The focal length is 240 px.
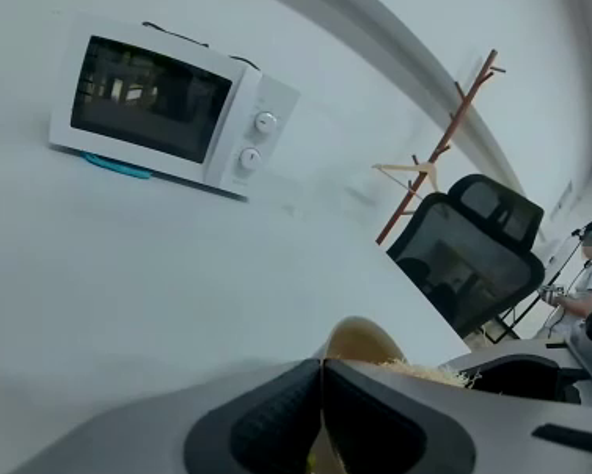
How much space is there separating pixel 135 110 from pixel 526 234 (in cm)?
102.5

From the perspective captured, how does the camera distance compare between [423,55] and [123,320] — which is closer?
[123,320]

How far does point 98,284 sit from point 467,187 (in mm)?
1014

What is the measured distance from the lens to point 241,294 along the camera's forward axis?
286 millimetres

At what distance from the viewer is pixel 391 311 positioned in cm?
39.8

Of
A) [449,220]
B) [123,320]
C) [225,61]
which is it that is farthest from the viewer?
[449,220]

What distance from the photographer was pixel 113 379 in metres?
0.143

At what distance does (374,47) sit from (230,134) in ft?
2.782

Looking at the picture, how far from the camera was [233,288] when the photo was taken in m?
0.288

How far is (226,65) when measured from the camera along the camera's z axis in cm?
35.6

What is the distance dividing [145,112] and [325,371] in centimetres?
47.8

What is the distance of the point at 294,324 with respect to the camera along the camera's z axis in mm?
281

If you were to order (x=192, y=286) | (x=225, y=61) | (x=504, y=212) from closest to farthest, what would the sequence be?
(x=192, y=286), (x=225, y=61), (x=504, y=212)

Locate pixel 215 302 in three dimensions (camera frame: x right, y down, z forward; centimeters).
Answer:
(-9.1, 7.3, 25.8)

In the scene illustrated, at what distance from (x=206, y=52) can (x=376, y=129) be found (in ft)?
2.912

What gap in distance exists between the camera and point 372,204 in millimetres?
1269

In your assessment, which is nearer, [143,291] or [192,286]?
[143,291]

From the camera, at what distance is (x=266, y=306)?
0.287 meters

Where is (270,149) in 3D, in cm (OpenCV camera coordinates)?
(-5.2, -17.5, 46.4)

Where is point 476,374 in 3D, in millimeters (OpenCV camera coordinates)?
(107, 83, 106)

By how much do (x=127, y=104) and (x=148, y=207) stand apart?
7.73 inches

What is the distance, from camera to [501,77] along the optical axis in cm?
85.7

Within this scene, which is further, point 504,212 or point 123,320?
point 504,212
